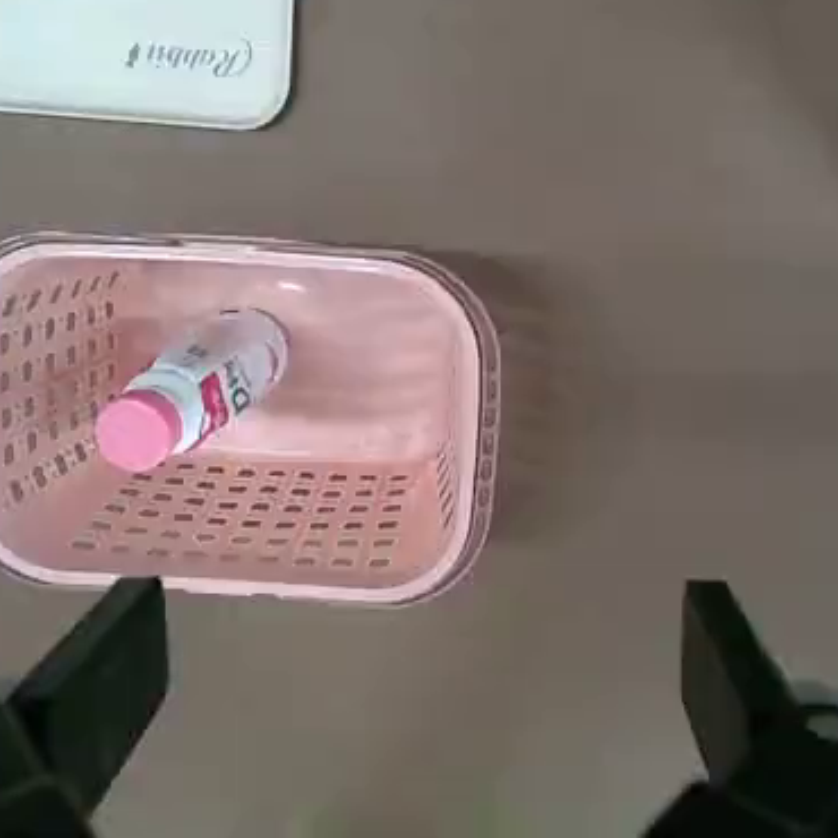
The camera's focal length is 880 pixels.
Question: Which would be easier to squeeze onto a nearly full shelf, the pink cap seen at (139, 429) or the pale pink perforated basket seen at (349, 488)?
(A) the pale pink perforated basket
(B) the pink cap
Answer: (B) the pink cap

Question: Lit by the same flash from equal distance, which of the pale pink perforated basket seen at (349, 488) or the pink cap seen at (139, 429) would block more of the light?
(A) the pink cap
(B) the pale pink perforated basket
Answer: (B) the pale pink perforated basket

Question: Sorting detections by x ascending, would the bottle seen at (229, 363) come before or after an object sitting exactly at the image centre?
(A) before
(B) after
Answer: (A) before

